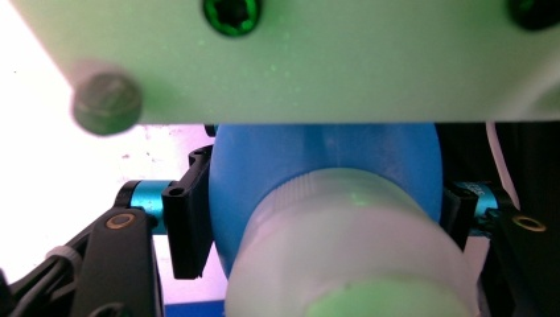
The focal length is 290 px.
How far is it from the surface at <61, 140> over to the surface at <209, 303>? Give it in centimeters. Answer in a sentence.
Answer:
As the crow flies, the surface at <61, 140> to the surface at <209, 303> is 23.0 cm.
Let me know whether the surface at <209, 303> is farther from the camera than 20 cm. Answer yes or no.
Answer:
yes
Which one's nearer, the surface at <61, 140> or the surface at <478, 127>? Answer in a sentence.
Answer:
Comparing the surface at <61, 140> with the surface at <478, 127>, the nearer to the camera is the surface at <61, 140>.
Estimate the camera's range to the surface at <523, 247>. Give it in centimeters. Answer in a sentence.
Answer:
In this image, the depth of the surface at <523, 247> is roughly 6.3 cm.
I'd like to know the distance between the surface at <522, 250> and the surface at <534, 131>. Give it in centimeters. Answer in a sentence.
Answer:
Going straight from the surface at <522, 250> to the surface at <534, 131> covers 31.4 cm.
How long would a straight line from the surface at <523, 247> to the surface at <478, 127> be? Give it in centimeters. Reply in plain English.
Answer:
Straight-line distance, the surface at <523, 247> to the surface at <478, 127>: 32.9 cm.
depth of the surface at <143, 160>
Give it in centimeters. Answer in a sentence.
Answer:
In this image, the depth of the surface at <143, 160> is roughly 28.2 cm.
